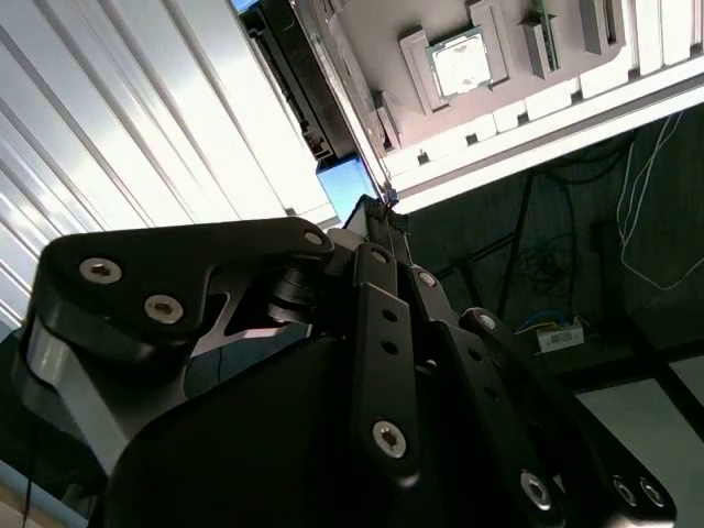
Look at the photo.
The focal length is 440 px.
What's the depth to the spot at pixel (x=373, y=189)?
192 mm, roughly.
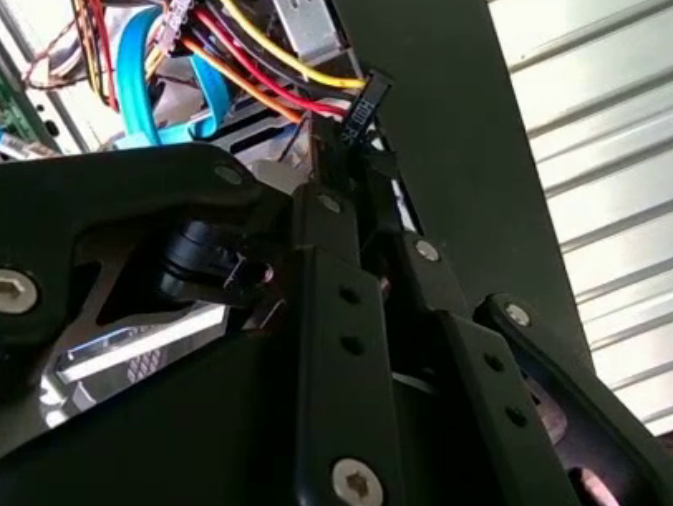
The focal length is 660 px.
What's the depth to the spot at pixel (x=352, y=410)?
74 mm, roughly.
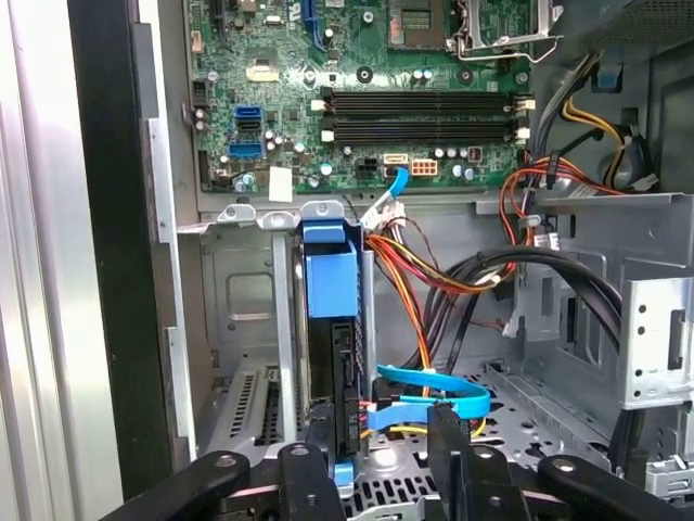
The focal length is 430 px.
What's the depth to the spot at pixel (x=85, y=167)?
148 mm, roughly.
